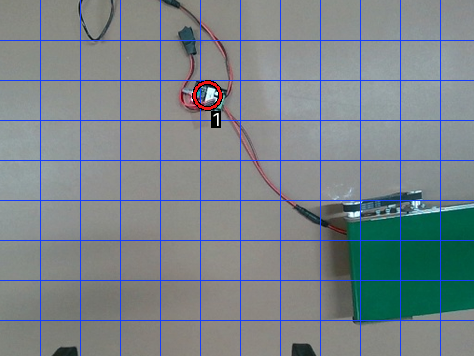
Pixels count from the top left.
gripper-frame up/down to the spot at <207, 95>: up 209 millimeters
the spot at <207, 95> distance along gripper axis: 395 millimeters
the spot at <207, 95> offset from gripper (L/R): right 6 millimeters
